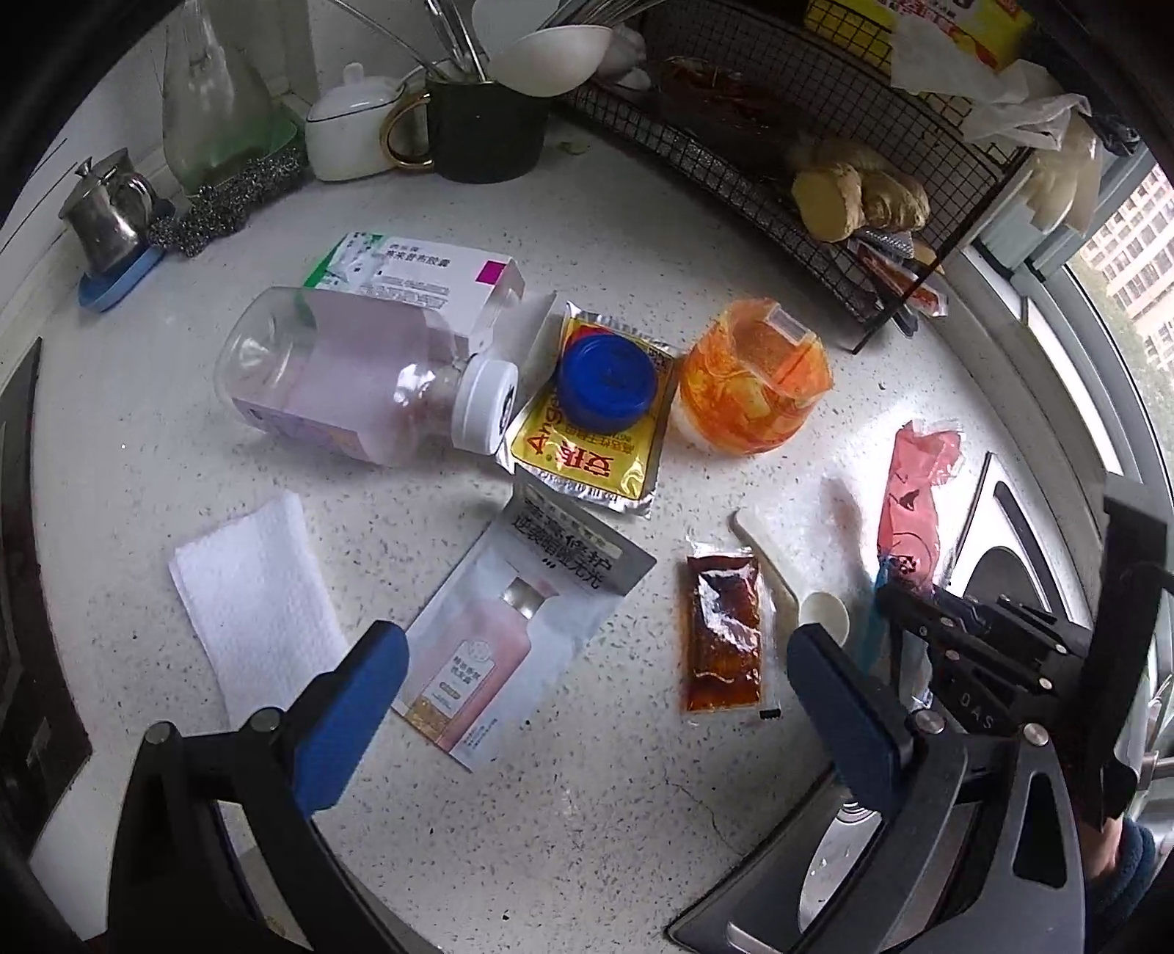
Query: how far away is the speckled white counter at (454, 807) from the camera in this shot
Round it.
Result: 14 centimeters.
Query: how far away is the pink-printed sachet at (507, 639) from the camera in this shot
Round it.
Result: 17 centimeters.
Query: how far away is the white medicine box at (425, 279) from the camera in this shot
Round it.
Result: 19 centimeters.
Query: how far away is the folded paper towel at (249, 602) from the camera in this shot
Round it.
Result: 14 centimeters.
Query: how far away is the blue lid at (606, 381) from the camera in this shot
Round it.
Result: 18 centimeters.
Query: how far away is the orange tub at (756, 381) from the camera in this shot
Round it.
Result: 16 centimeters.
